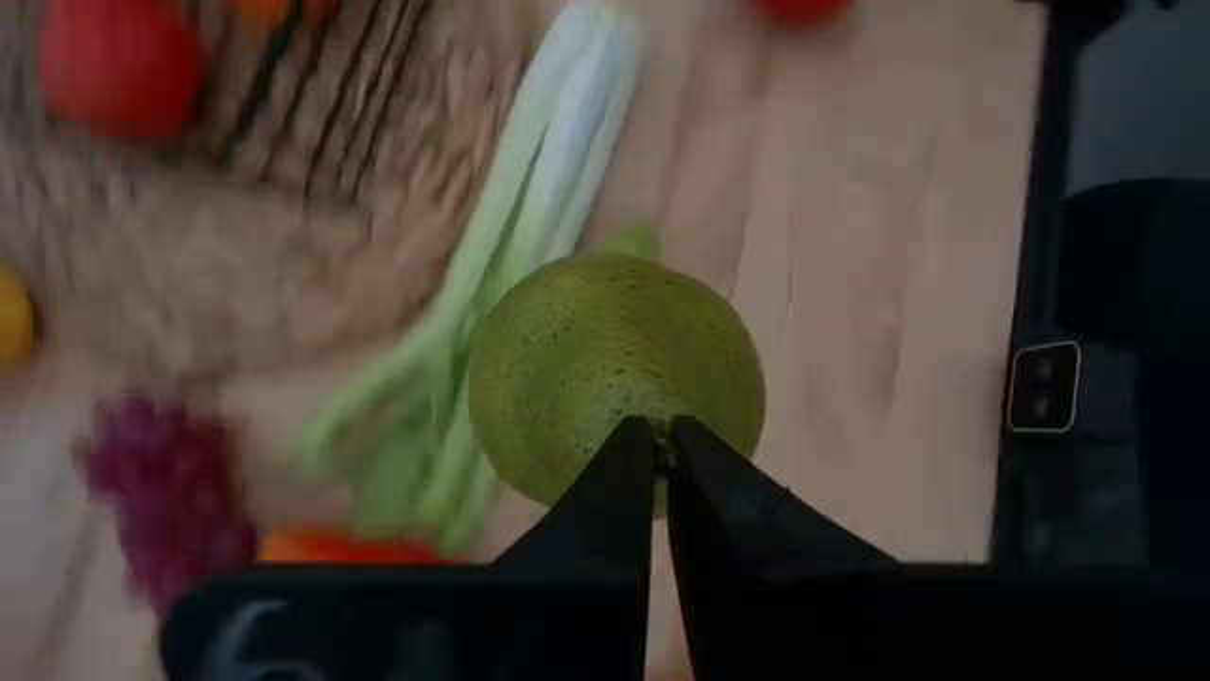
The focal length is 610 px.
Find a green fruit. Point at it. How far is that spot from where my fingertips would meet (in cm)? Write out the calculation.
Where the fingertips would meet: at (666, 454), depth ~ 11.0 cm
Green fruit: at (611, 341), depth ~ 12.9 cm
Ahead = object depth - fingertip depth = 12.9 - 11.0 = 1.9 cm
Right of the fingertips ~ -1.0 cm
Down from the fingertips ~ -2.0 cm
Distance = sqrt(ahead**2 + right**2 + down**2) = sqrt(1.9**2 + (-1.0)**2 + (-2.0)**2) = 2.9 cm
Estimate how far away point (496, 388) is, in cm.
14.7
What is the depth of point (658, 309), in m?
0.136
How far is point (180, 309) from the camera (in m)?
0.346
